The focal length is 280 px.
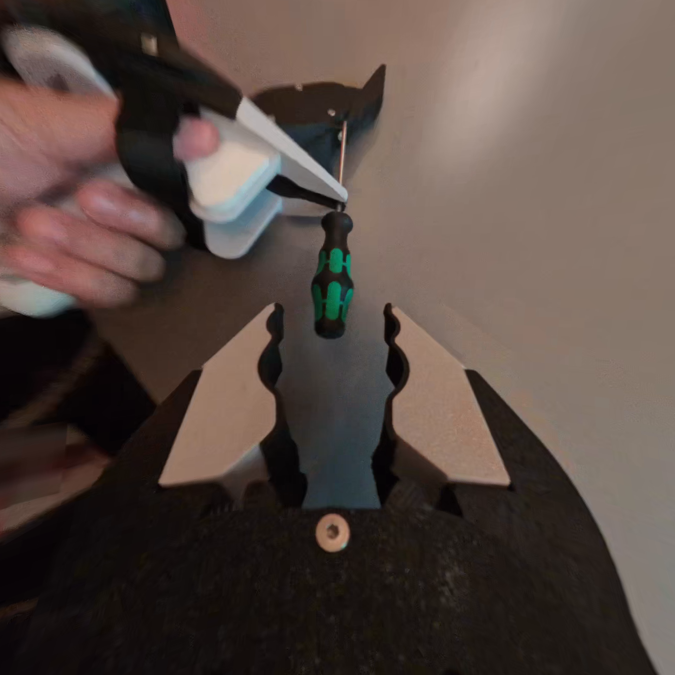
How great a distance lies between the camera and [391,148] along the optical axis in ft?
0.713

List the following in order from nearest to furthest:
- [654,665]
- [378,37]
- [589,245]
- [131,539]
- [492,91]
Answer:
[131,539] < [654,665] < [589,245] < [492,91] < [378,37]

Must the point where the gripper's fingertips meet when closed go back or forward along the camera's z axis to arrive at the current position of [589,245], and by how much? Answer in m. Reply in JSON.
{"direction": "forward", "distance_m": 0.034}

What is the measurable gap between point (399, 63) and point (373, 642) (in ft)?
1.146

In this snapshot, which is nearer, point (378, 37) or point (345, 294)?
point (345, 294)

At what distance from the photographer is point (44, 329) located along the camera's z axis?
18.9cm

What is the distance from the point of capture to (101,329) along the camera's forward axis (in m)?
0.183

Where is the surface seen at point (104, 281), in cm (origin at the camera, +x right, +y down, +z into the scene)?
(-10.8, -2.6, 13.2)

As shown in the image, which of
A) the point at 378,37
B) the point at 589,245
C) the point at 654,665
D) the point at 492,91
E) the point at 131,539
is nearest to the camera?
the point at 131,539

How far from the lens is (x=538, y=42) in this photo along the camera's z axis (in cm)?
24.7

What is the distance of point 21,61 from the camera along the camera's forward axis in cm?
12.2

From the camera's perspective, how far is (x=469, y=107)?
0.227 meters

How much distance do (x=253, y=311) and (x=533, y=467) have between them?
16.1 centimetres

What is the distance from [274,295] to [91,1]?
166mm

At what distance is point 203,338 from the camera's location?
0.179 m

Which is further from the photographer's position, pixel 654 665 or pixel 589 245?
pixel 589 245

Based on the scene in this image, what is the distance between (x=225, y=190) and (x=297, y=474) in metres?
0.146

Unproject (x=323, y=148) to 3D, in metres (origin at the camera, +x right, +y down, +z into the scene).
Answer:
(-0.010, -0.130, 0.194)

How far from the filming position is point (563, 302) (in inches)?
6.89

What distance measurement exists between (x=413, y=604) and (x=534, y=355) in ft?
0.540

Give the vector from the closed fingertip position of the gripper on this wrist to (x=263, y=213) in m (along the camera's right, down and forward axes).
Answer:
(-0.042, -0.057, 0.011)

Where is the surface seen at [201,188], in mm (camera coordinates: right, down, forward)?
(-60, -66, 125)

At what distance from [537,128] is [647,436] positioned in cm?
22.4

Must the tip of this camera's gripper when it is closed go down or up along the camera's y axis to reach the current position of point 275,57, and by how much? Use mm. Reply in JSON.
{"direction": "up", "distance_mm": 233}

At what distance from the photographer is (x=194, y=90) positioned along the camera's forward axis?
0.395 ft

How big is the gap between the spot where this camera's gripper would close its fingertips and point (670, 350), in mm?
194

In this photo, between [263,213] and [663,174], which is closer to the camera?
[263,213]
